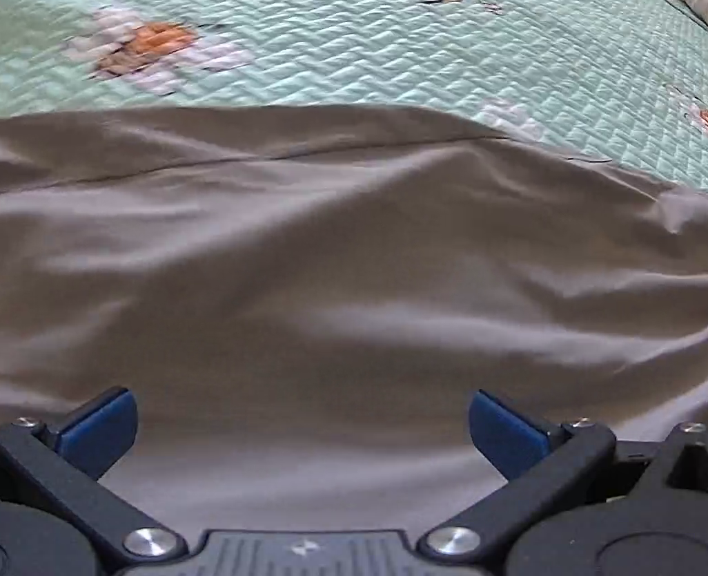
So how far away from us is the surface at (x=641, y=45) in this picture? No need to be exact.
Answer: Looks like 56 centimeters.
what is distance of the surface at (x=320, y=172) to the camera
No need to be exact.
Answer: It's about 24 centimeters away.
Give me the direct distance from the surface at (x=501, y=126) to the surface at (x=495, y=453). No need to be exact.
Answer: Best guess: 27 centimeters.
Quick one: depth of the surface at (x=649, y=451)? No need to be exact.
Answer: It's about 9 centimeters away.
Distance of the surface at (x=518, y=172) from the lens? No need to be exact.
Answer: Maybe 27 centimeters.
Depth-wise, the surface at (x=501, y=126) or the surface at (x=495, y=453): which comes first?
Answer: The surface at (x=495, y=453) is closer to the camera.
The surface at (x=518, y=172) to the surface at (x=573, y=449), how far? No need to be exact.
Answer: I'd say 21 centimeters.
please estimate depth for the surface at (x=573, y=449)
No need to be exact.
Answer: Somewhere near 9 centimeters.
